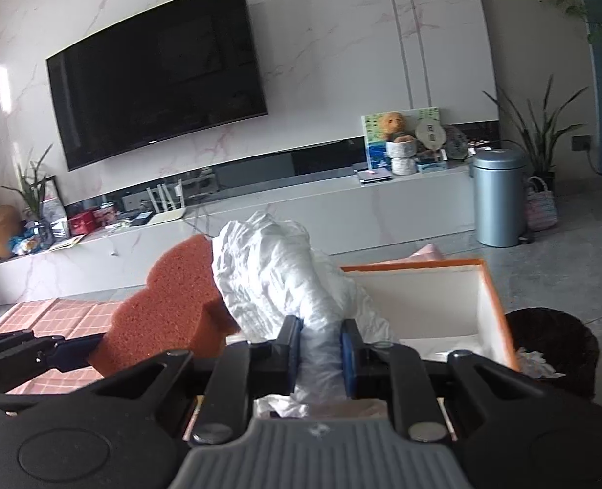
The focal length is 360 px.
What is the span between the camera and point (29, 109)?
1689 mm

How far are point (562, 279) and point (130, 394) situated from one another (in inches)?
56.43

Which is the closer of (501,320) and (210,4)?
(501,320)

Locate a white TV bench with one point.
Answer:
(278, 214)

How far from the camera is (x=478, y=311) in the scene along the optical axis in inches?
15.99

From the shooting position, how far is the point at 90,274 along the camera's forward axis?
1778mm

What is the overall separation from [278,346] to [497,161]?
58.42 inches

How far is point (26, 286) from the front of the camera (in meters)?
1.84

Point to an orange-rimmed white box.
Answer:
(483, 302)

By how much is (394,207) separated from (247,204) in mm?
668

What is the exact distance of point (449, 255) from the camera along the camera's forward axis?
147.5cm

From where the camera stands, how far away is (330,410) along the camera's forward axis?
124 millimetres

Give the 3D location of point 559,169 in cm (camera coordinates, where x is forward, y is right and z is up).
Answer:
(172.7, 150.1, 43.6)

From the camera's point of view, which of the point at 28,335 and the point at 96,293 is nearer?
the point at 28,335

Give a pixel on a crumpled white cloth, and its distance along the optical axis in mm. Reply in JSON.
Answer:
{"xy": [278, 282], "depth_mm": 143}

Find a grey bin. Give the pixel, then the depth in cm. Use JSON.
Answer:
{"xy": [498, 200], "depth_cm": 135.3}

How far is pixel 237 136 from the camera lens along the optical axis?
5.754 ft

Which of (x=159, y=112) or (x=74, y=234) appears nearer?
(x=159, y=112)

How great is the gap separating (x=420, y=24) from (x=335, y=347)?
1.86 metres

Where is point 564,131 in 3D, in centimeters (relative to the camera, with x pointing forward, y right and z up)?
(127.8, 117.2, 50.7)

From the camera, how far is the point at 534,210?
4.700ft

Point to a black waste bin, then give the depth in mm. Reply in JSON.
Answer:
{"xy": [557, 345], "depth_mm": 616}
